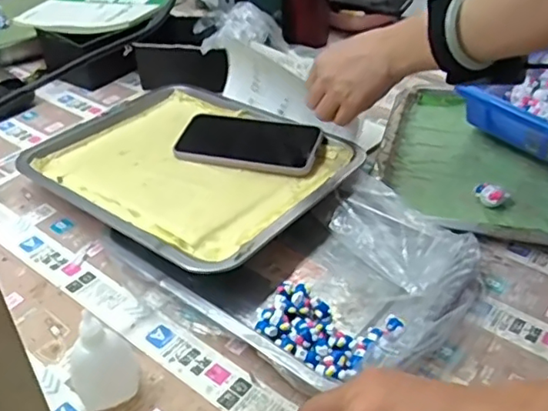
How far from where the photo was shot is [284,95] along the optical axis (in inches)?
27.22

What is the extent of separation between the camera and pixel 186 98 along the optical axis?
739 mm

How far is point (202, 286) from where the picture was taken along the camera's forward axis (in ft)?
1.695

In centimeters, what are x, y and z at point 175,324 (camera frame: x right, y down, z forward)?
(-8.2, 9.9, 48.4)

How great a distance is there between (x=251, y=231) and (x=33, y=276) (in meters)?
0.207

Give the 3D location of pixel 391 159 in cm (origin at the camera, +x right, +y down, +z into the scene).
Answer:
(12.9, -5.0, 64.3)

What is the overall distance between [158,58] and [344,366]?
1.688ft

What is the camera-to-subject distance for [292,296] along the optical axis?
1.627 ft

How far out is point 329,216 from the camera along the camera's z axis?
57.8cm

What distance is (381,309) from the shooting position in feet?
1.633

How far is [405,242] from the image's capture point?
1.742ft

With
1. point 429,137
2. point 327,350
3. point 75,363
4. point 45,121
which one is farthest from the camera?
point 45,121

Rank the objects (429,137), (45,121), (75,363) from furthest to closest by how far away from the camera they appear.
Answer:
(45,121) > (429,137) > (75,363)

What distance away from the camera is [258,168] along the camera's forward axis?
61.6 cm

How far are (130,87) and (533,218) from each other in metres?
0.556

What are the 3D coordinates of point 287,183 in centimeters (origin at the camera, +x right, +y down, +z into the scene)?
(1.4, -2.3, 60.6)

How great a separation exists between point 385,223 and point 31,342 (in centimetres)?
33.0

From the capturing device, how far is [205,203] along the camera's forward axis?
58.2cm

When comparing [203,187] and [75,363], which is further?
[203,187]

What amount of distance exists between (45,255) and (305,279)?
0.254 metres

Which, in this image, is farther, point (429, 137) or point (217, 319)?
point (429, 137)

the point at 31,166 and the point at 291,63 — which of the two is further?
the point at 291,63

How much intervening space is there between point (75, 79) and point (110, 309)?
0.437 metres
